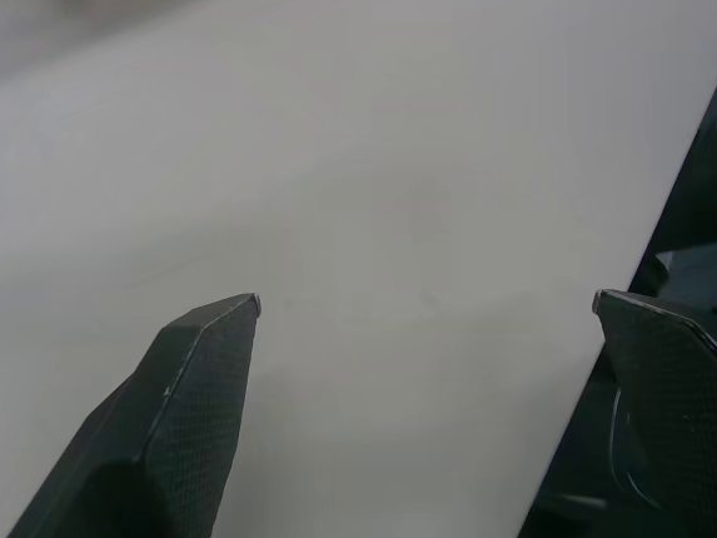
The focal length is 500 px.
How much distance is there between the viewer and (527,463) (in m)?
0.108

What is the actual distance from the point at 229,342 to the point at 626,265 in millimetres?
101

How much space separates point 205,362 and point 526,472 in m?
0.075

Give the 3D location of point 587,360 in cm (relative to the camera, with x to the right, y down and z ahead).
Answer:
(5.4, 2.2, 11.4)

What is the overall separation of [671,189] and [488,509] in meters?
0.105

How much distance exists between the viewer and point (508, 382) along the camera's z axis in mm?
114

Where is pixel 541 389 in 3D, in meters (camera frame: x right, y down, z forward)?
(0.042, 0.028, 0.113)

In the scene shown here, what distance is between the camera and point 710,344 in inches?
2.58

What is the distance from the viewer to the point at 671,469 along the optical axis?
2.83 inches

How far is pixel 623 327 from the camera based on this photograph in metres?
0.089

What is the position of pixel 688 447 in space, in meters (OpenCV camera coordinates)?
(0.047, 0.025, 0.068)

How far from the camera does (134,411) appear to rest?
61 mm

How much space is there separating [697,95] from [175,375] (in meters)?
0.171

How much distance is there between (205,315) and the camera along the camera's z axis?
0.082 meters

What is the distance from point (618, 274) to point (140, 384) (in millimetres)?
114

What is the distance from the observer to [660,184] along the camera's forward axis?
137 mm

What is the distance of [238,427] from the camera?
0.281 ft
